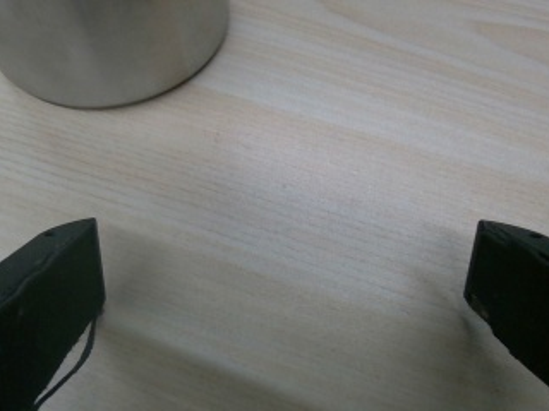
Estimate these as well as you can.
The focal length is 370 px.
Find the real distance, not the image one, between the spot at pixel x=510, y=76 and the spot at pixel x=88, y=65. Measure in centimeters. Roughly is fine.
Approx. 15 centimeters
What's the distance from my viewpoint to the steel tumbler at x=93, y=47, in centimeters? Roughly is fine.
Approx. 11 centimeters
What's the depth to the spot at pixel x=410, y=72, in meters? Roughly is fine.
Approx. 0.15 meters
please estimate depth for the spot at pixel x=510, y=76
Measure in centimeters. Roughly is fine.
Approx. 15 centimeters
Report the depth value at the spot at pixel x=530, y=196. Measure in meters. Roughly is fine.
Approx. 0.13 meters
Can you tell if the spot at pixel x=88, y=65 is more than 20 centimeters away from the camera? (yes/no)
No
